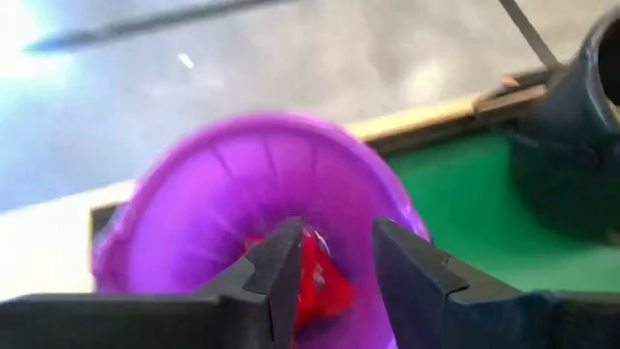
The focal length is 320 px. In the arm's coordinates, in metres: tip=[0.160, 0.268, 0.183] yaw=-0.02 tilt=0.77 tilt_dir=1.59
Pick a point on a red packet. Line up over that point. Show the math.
Red packet: at (320, 281)
Where the gripper would land: (333, 278)
Gap right in the image ≈ -0.010 m
Gap up in the image ≈ -0.002 m
Image right, in the arm's axes = (cos(yaw), sin(yaw)) = (cos(-0.02), sin(-0.02)) = (1.000, -0.020)
Image up, in the arm's axes = (-sin(yaw), cos(yaw)) = (0.020, 1.000)
Move = gap right * image right + gap up * image up = -0.010 * (1.000, -0.020) + (-0.002) * (0.020, 1.000) = (-0.010, -0.002) m
Goal = tip + move = (0.160, 0.268) + (-0.010, -0.002) = (0.150, 0.266) m
Distance to move = sqrt((-0.010)^2 + (-0.002)^2) = 0.010 m
Lined up to begin with (within 0.02 m)? 0.010 < 0.02, so yes
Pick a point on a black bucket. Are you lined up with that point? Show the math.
Black bucket: at (581, 126)
Where the gripper would land: (333, 278)
Gap right in the image ≈ 0.162 m
Gap up in the image ≈ 0.083 m
Image right, in the arm's axes = (cos(yaw), sin(yaw)) = (cos(-0.02), sin(-0.02)) = (1.000, -0.020)
Image up, in the arm's axes = (-sin(yaw), cos(yaw)) = (0.020, 1.000)
Move = gap right * image right + gap up * image up = 0.162 * (1.000, -0.020) + 0.083 * (0.020, 1.000) = (0.164, 0.080) m
Goal = tip + move = (0.160, 0.268) + (0.164, 0.080) = (0.324, 0.348) m
Distance to move = sqrt(0.164^2 + 0.080^2) = 0.182 m
Lined up (within 0.02 m)? 0.182 >= 0.02, so no
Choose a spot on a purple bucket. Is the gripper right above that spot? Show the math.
Purple bucket: at (242, 194)
Where the gripper would land: (333, 278)
Gap right in the image ≈ -0.069 m
Gap up in the image ≈ 0.061 m
Image right, in the arm's axes = (cos(yaw), sin(yaw)) = (cos(-0.02), sin(-0.02)) = (1.000, -0.020)
Image up, in the arm's axes = (-sin(yaw), cos(yaw)) = (0.020, 1.000)
Move = gap right * image right + gap up * image up = -0.069 * (1.000, -0.020) + 0.061 * (0.020, 1.000) = (-0.068, 0.062) m
Goal = tip + move = (0.160, 0.268) + (-0.068, 0.062) = (0.092, 0.330) m
Distance to move = sqrt((-0.068)^2 + 0.062^2) = 0.092 m
Lined up (within 0.02 m)? 0.092 >= 0.02, so no
